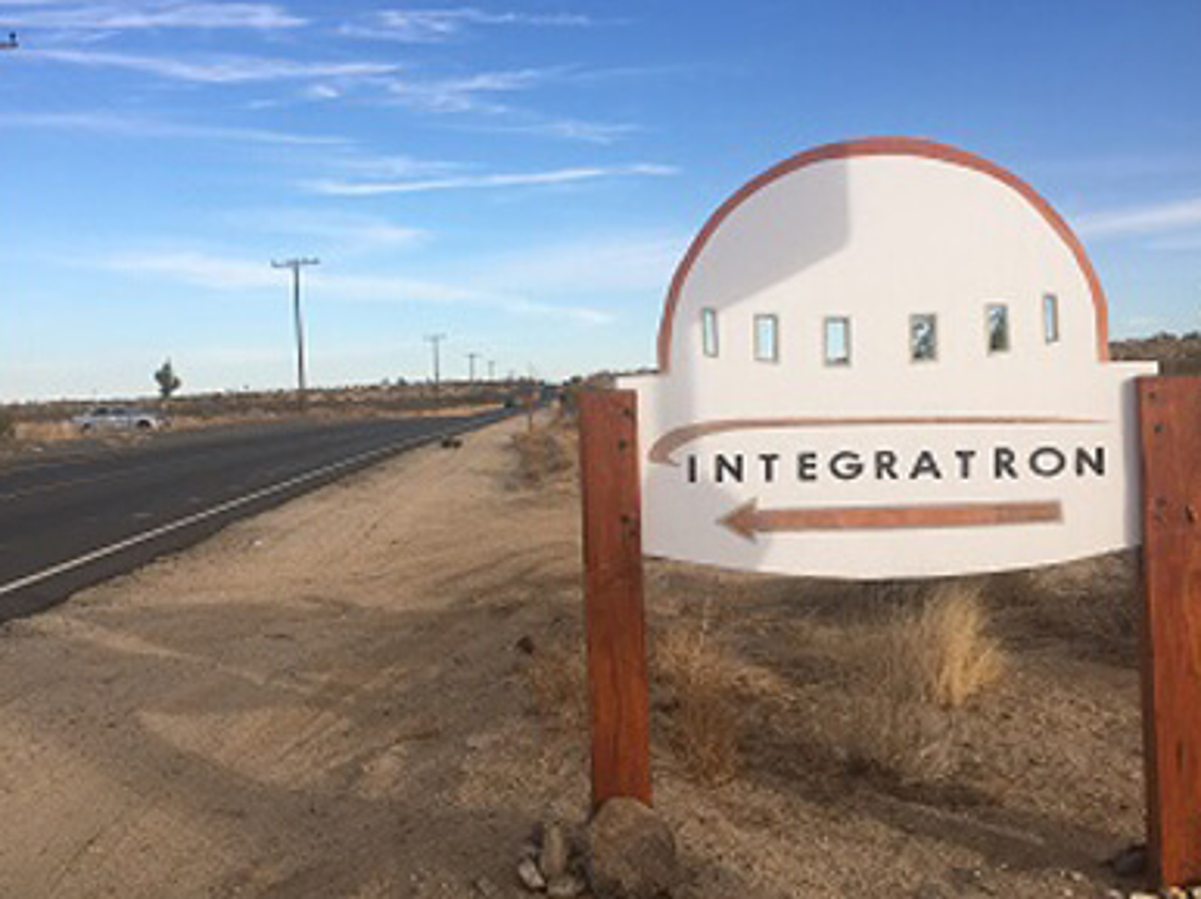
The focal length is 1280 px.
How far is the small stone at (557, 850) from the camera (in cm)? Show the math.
Edge pixels: (556, 820), (554, 880)
Real size: about 19.6 cm
Apparent size = sqrt((556 - 554)^2 + (880 - 820)^2) = 60 px
Distance = focal length * real size / apparent size = 1280 * 19.6 / 60 = 418.1 cm
